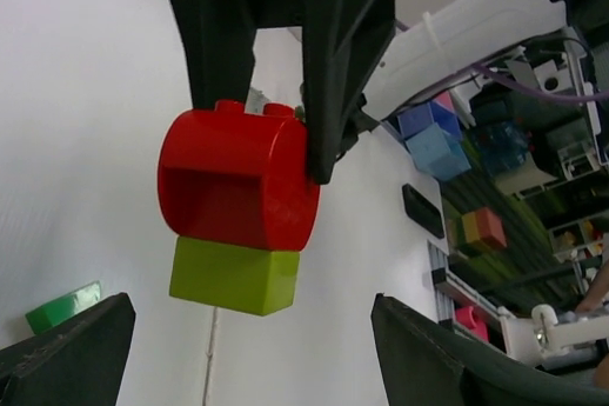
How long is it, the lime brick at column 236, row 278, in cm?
about 3.9 centimetres
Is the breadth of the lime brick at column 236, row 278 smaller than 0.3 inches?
no
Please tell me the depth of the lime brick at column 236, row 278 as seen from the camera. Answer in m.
about 0.133 metres
